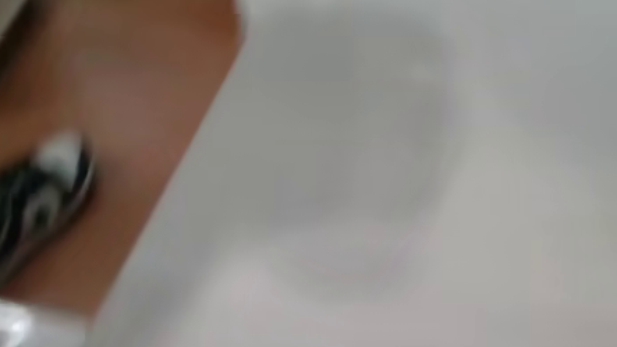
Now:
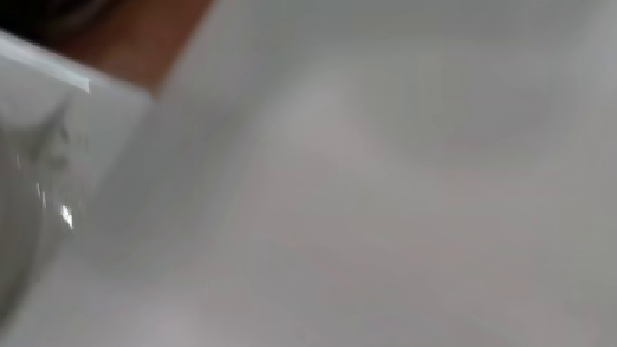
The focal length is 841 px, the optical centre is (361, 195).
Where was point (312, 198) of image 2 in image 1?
[251, 346]
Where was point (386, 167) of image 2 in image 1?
[304, 315]
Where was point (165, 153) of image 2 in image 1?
[132, 328]
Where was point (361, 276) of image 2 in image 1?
out of view
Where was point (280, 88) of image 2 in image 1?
[216, 268]
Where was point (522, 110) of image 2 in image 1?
[401, 260]
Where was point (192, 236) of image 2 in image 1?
out of view
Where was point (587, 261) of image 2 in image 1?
out of view
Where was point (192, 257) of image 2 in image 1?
out of view
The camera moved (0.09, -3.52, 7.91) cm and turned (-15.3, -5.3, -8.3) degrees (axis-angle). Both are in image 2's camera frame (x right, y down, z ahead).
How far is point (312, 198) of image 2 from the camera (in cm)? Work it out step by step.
Match in image 1: (251, 346)
Lens distortion: small
Corrected for the turn = (251, 346) rotated by (15.3, 5.3, 8.3) degrees = (326, 108)
Shift in y = 108 - 198 = -90 px
Pixels from centre = 108 - 195 = -87 px
Depth = (focal length * move down - pixels from centre * move ahead) / shift = (841 * (-3.52) - (-87) * 7.91) / (-90) = (-2960.32 - (-688.17)) / (-90) = -2272.15 / (-90) = 25.2 cm
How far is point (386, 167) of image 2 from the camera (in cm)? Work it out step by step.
Match in image 1: (304, 315)
Lens distortion: small
Corrected for the turn = (304, 315) rotated by (15.3, 5.3, 8.3) degrees = (382, 86)
Shift in y = 86 - 167 = -81 px
Pixels from centre = 86 - 195 = -109 px
Depth = (focal length * move down - pixels from centre * move ahead) / shift = (841 * (-3.52) - (-109) * 7.91) / (-81) = (-2960.32 - (-862.19)) / (-81) = -2098.13 / (-81) = 25.9 cm
